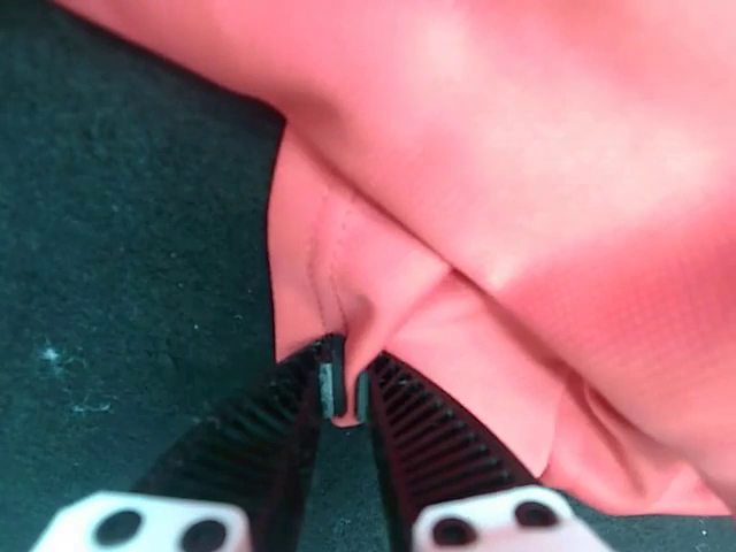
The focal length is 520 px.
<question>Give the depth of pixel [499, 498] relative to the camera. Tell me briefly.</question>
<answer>Roughly 7.9 cm.</answer>
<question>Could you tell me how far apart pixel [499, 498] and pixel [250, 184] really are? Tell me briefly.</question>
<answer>approx 7.7 cm</answer>
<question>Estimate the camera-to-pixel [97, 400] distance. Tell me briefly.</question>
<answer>14.6 cm.</answer>
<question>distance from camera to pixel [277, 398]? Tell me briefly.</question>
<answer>It's about 10.5 cm away.</answer>
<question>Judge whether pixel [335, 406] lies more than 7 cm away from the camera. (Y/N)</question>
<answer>Y</answer>
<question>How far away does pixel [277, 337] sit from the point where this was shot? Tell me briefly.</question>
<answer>Maybe 12.9 cm.</answer>
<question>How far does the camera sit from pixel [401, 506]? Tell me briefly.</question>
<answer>That's 8.2 cm.</answer>
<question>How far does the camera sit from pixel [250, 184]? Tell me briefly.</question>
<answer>It's about 11.3 cm away.</answer>
